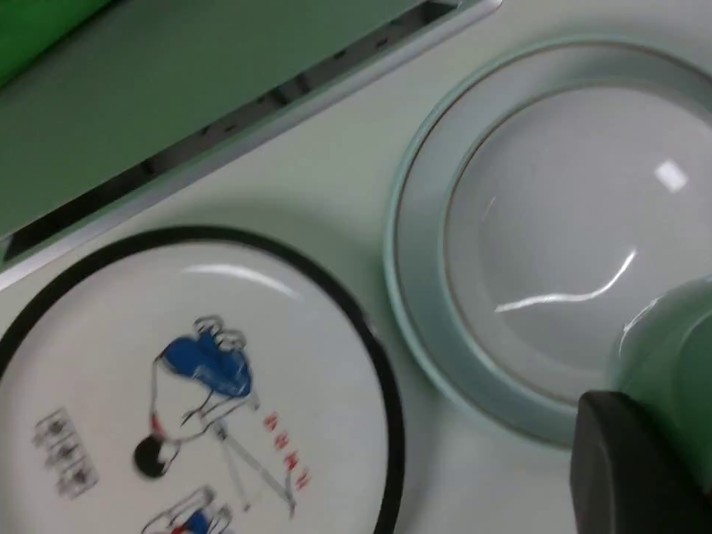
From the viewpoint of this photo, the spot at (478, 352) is 28.3 centimeters away.
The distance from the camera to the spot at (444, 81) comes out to 32.2 centimeters.
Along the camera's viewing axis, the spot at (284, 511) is 28.6 centimeters out.
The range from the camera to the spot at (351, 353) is 28.6 centimeters.
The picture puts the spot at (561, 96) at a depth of 30.4 centimeters.
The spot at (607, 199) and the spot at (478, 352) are 9.2 centimeters apart.
